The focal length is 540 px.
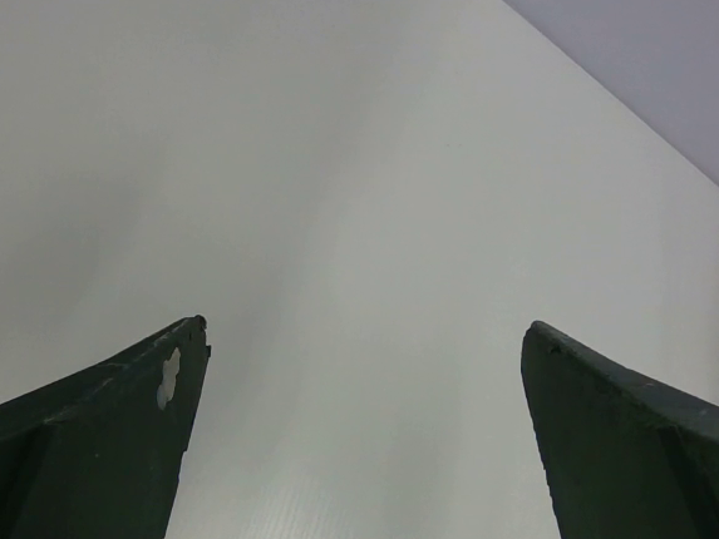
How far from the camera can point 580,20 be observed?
56.2cm

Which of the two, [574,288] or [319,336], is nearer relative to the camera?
[319,336]

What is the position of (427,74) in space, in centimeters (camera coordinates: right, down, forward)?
(6.0, -17.4, 48.0)

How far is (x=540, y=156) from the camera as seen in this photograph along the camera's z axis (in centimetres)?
52.6

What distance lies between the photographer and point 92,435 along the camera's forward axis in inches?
3.51

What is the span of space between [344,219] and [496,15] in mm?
311

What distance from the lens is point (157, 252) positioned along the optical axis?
32.6 centimetres

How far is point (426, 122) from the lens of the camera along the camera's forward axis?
18.28 inches

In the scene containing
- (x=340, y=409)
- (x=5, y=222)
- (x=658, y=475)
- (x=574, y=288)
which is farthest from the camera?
(x=574, y=288)

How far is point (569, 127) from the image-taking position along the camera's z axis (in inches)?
22.12

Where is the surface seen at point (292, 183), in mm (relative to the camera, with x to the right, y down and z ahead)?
(-47, -61, 385)

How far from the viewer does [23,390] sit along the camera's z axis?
27.5 centimetres

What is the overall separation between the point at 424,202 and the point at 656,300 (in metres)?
0.296

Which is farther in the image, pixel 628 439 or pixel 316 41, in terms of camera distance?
pixel 316 41

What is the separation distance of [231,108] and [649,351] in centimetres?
44.9

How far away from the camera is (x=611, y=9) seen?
0.542m

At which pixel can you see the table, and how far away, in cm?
[320, 152], 40.4 cm
